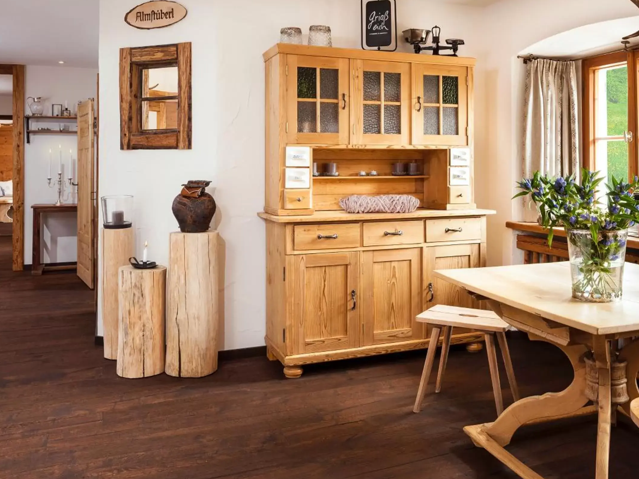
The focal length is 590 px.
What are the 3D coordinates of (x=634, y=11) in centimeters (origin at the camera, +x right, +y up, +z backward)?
(180, 131, -321)

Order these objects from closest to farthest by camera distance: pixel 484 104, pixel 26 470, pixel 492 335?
pixel 26 470, pixel 492 335, pixel 484 104

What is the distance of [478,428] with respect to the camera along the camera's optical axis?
8.96 feet

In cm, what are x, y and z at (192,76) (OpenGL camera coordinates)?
(-85, 111, -404)

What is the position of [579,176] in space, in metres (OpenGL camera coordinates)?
(1.98, 0.48, -4.33)

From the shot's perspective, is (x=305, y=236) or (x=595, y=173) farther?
(x=305, y=236)

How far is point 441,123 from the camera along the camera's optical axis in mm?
4050

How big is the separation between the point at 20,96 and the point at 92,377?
5.24 m

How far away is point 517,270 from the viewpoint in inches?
110

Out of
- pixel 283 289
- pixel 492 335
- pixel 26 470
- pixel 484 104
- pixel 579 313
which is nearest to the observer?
pixel 579 313

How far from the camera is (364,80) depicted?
3.88 meters

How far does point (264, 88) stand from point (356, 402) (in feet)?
7.14

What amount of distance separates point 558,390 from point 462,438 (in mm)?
885

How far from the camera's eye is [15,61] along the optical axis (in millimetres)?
7433

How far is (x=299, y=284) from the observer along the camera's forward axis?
12.1 ft

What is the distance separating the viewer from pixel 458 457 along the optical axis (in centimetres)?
262

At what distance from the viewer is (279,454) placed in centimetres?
269

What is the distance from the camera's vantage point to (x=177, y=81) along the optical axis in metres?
4.12

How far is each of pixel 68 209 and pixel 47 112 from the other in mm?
1312

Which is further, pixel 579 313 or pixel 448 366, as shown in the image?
pixel 448 366

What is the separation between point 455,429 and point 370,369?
3.18 feet

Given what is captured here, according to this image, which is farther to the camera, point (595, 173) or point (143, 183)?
point (143, 183)

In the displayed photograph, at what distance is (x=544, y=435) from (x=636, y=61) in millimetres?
2533
